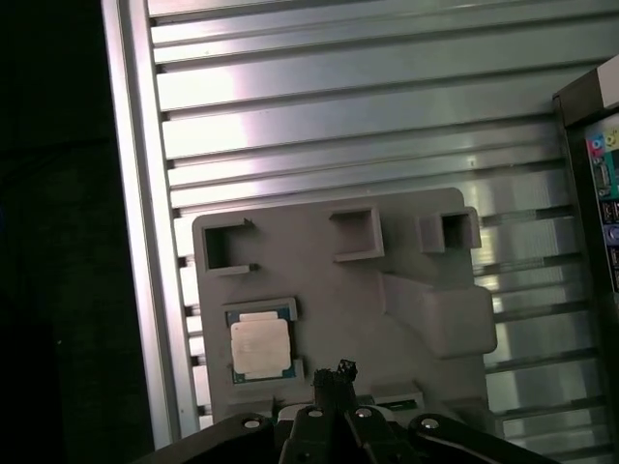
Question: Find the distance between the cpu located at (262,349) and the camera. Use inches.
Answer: 11.2 in

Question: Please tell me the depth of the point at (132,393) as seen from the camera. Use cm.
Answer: 111.5 cm

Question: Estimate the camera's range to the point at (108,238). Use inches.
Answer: 44.5 in

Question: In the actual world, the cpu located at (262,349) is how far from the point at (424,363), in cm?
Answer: 12.8 cm

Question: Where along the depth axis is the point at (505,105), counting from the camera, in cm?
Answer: 31.5 cm

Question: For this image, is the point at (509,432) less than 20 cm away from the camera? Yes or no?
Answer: no

